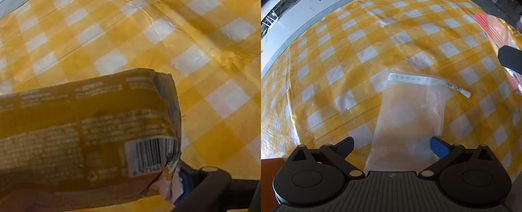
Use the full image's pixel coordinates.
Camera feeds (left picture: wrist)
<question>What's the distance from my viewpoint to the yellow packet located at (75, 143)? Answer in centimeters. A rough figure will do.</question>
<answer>10 centimeters</answer>
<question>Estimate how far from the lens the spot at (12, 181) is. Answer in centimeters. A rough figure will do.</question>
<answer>10 centimeters</answer>
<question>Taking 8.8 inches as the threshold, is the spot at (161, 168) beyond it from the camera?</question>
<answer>no</answer>
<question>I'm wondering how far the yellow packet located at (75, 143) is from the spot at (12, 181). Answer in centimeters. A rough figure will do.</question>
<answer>3 centimeters</answer>
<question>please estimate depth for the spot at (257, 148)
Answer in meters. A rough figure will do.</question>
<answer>0.20 meters</answer>
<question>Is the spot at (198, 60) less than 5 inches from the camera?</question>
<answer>no</answer>
